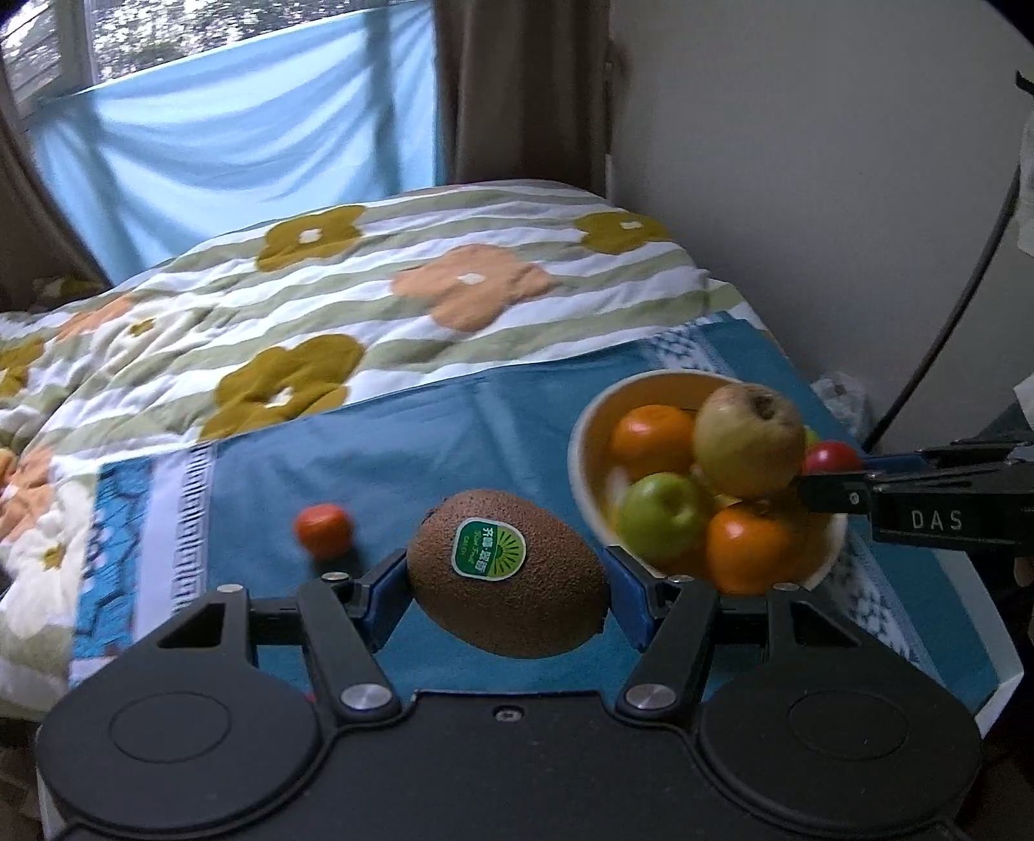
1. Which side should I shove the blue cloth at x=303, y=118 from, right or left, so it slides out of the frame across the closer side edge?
Right.
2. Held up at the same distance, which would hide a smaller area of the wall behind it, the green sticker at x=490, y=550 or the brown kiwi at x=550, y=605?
The green sticker.
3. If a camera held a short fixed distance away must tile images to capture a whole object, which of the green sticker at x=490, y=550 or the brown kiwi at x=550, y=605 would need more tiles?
The brown kiwi.
